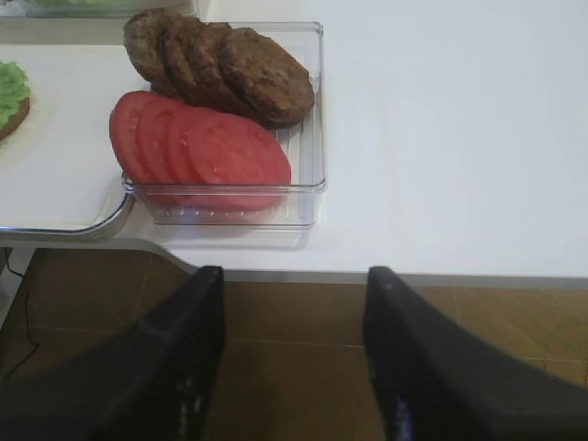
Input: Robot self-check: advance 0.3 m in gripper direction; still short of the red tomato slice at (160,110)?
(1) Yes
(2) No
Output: (2) No
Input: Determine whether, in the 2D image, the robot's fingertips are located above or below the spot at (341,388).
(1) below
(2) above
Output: (2) above
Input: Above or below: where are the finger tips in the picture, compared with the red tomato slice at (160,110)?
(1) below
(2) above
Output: (1) below
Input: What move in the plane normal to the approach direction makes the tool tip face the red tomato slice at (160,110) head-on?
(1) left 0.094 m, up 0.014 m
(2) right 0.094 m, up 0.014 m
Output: (1) left 0.094 m, up 0.014 m
